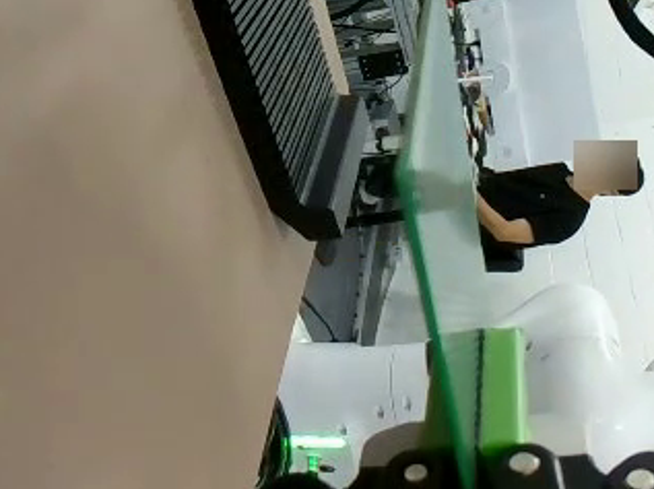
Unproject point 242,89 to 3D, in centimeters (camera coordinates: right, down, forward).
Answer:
(-6.0, -10.6, 51.0)

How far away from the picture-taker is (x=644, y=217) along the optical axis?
397.3 cm

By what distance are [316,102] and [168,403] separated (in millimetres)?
330

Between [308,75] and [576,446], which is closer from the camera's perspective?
[308,75]

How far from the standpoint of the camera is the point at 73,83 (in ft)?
1.115

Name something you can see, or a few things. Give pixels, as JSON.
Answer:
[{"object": "held PCB", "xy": [428, 182]}]

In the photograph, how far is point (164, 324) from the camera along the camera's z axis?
1.320ft

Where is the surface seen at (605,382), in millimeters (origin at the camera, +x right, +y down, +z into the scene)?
(277, 144, 711)

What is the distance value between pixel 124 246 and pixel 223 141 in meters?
0.152

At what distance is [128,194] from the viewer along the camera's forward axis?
0.382 meters

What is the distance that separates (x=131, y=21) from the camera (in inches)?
15.55

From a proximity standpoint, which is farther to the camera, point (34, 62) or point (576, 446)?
point (576, 446)

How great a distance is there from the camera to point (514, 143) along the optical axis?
97.96 inches

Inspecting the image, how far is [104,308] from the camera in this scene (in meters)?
0.351

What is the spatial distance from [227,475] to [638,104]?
4.632m

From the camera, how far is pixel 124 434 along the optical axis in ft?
1.154

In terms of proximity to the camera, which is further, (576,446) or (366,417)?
(366,417)

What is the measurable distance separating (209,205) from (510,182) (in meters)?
2.214
